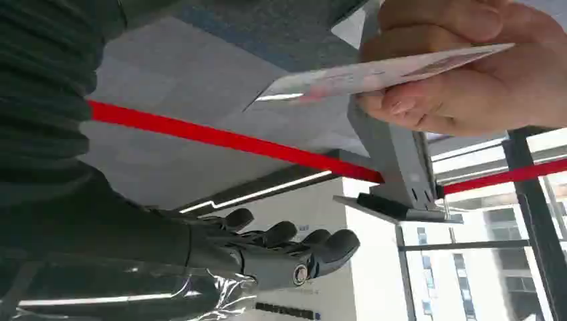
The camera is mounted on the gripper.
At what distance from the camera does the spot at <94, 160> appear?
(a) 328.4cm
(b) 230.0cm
(a)
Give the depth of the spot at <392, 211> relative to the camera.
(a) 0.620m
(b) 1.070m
(b)
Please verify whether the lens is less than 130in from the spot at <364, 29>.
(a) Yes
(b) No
(a)
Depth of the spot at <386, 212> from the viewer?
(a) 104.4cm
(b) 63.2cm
(a)
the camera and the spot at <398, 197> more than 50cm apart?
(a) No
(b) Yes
(b)
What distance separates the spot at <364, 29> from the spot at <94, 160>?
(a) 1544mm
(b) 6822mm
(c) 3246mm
(c)
